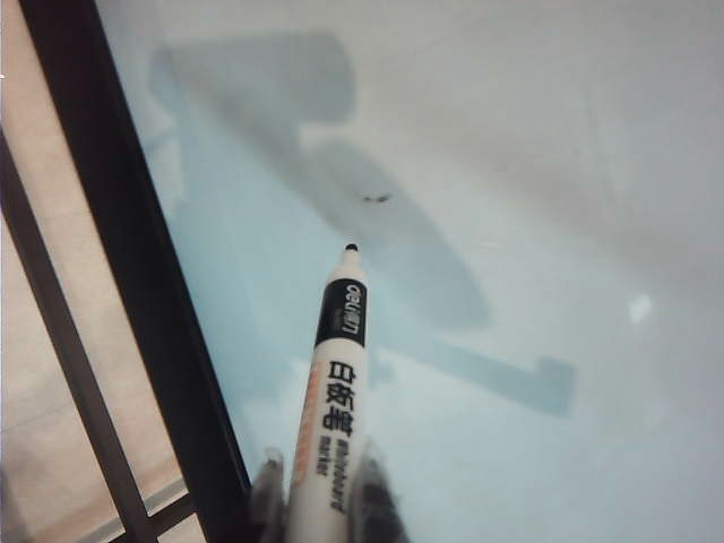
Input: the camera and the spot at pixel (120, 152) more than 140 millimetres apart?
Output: yes
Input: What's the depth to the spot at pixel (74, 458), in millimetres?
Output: It's 773 millimetres away.
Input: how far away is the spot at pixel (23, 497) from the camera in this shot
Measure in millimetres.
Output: That's 739 millimetres.
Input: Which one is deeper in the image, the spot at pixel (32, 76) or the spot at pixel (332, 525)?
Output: It's the spot at pixel (32, 76).
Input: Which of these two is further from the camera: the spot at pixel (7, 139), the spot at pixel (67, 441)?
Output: I think the spot at pixel (67, 441).
